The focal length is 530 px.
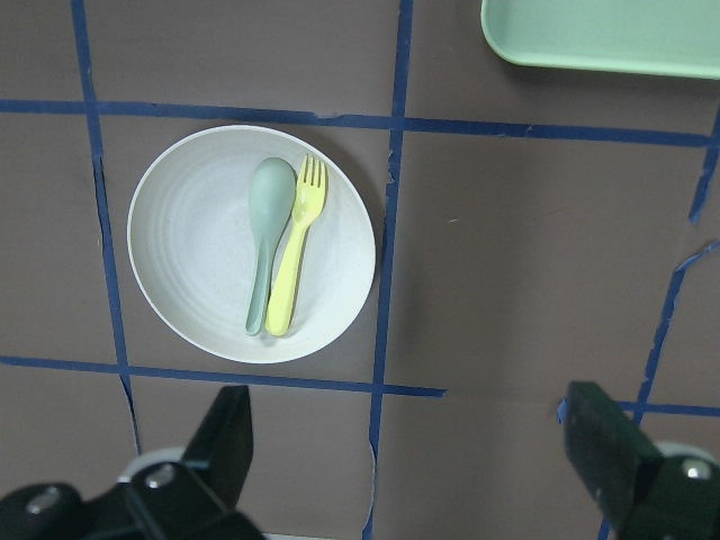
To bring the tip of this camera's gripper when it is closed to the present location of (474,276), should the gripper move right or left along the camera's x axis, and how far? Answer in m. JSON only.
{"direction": "right", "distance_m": 0.076}

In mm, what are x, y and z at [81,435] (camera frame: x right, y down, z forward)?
(-284, 166, 518)

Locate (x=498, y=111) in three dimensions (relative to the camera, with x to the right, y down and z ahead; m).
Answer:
(0.097, -0.116, 0.392)

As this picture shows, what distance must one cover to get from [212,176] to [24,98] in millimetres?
154

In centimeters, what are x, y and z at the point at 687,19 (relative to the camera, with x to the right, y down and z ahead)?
(22.2, -17.3, 36.4)

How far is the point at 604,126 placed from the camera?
39.2 cm

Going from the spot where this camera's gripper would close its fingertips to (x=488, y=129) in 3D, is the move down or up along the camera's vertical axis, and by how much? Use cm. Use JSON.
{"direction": "up", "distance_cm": 14.3}

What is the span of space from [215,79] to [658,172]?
0.34m

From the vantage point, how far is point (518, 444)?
1.625 feet

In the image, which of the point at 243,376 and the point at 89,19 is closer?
the point at 89,19

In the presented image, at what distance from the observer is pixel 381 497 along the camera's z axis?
526 mm

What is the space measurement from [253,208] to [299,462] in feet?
0.86

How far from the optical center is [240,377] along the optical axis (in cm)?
48.8

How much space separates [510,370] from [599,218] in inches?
5.95

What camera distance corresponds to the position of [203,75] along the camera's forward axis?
15.56 inches

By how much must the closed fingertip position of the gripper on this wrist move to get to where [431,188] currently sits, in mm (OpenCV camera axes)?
(38, -102, 257)

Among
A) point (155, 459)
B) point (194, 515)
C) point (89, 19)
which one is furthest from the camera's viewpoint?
point (155, 459)

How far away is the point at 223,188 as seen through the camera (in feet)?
1.39

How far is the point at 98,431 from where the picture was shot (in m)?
0.52

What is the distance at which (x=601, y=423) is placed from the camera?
4.79 inches

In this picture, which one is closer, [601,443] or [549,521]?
[601,443]

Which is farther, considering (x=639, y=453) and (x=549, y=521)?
(x=549, y=521)

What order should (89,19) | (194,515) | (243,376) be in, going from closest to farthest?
(194,515) → (89,19) → (243,376)

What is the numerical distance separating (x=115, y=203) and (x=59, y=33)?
0.13 meters

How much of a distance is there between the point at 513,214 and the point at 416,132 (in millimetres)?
101

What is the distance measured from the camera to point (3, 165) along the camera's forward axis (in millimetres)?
426

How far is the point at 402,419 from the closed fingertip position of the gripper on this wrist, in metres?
0.35
